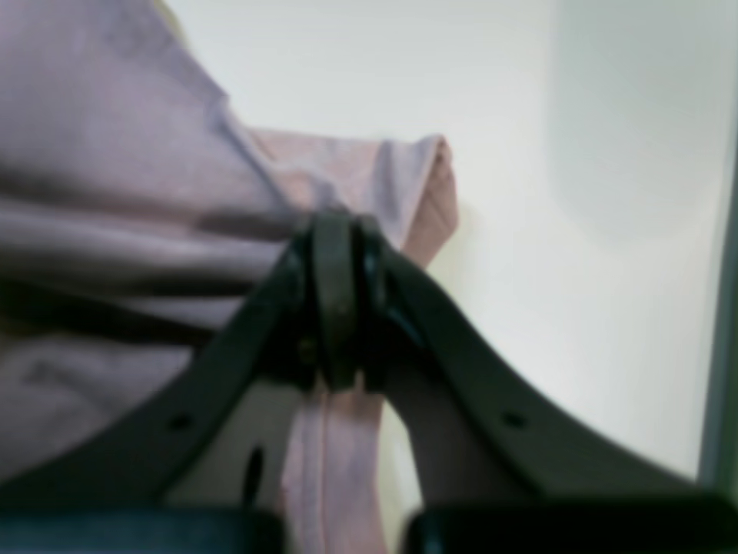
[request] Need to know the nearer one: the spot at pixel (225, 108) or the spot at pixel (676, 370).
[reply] the spot at pixel (225, 108)
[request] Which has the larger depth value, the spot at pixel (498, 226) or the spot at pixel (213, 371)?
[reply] the spot at pixel (498, 226)
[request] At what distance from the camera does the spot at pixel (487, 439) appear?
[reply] 0.056 m
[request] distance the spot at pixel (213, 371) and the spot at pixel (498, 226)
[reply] 0.131 m
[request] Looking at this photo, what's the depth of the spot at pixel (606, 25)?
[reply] 0.185 m
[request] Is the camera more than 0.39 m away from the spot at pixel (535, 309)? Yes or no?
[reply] no
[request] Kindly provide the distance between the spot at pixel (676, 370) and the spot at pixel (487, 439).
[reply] 0.156 m
